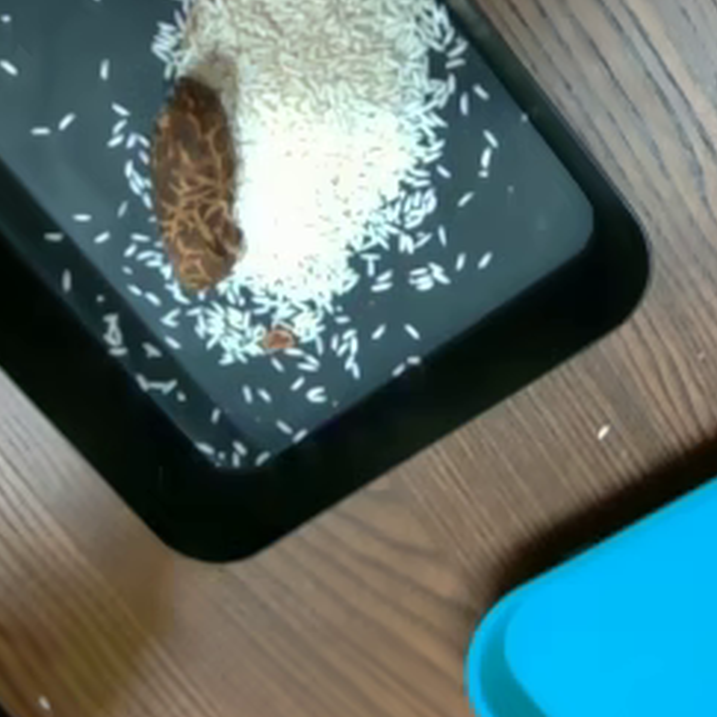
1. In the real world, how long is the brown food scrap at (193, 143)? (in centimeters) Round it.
7 centimeters end to end.
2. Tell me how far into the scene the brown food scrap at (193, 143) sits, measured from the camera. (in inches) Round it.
Around 11 inches.
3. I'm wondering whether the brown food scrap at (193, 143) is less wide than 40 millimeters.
yep
